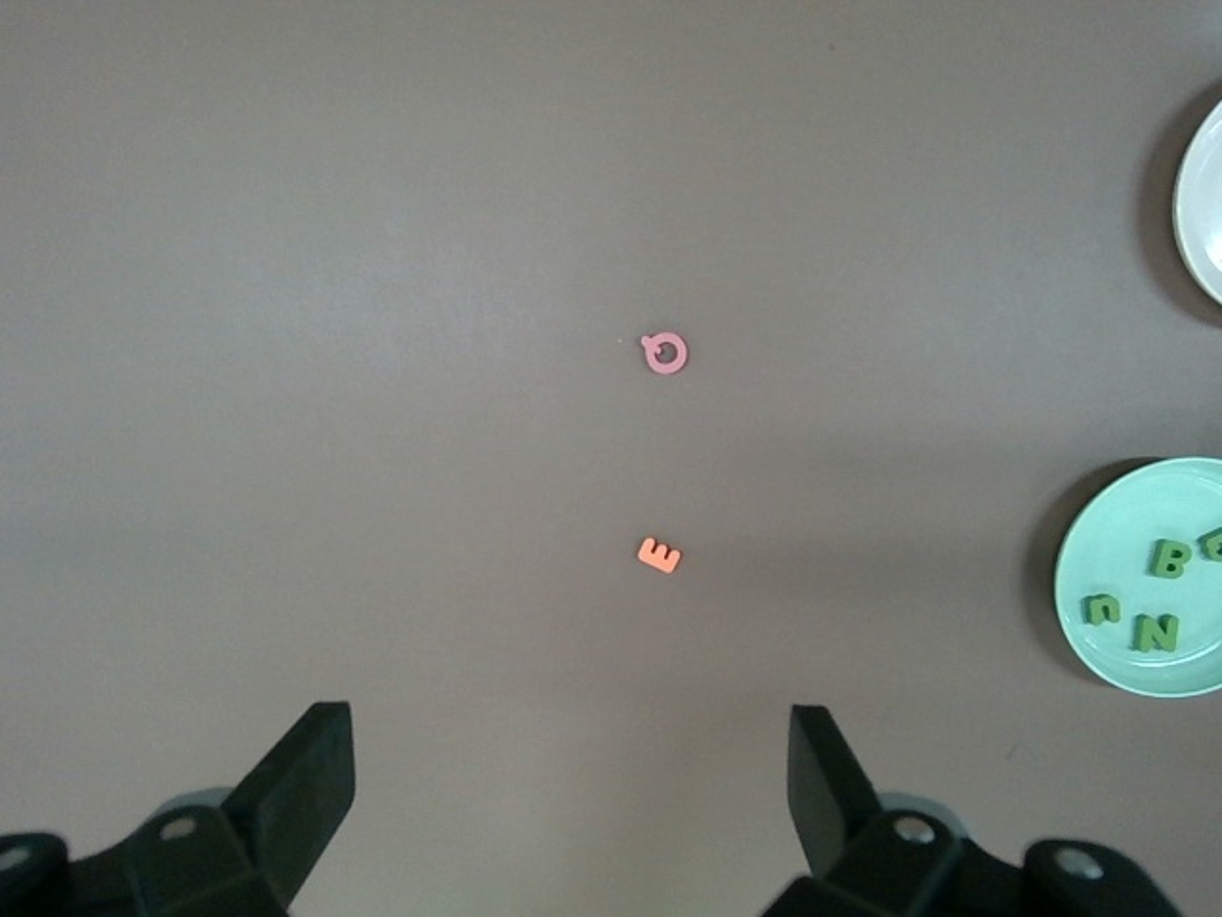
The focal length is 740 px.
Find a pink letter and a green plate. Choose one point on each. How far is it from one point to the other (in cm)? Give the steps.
Pink letter: pixel (663, 350), depth ≈ 60.0 cm
Green plate: pixel (1108, 535), depth ≈ 60.8 cm
Gap in the image plane ≈ 40.0 cm
Depth gap = 60.8 − 60.0 = 0.8 cm
Straight-line distance = √(gap in the image plane² + depth gap²) = √(40.0² + 0.8²) = 40.0 cm
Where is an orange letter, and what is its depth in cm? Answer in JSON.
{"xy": [659, 558], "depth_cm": 61.9}
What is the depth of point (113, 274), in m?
0.60
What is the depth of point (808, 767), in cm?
13.4
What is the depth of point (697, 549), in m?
0.62
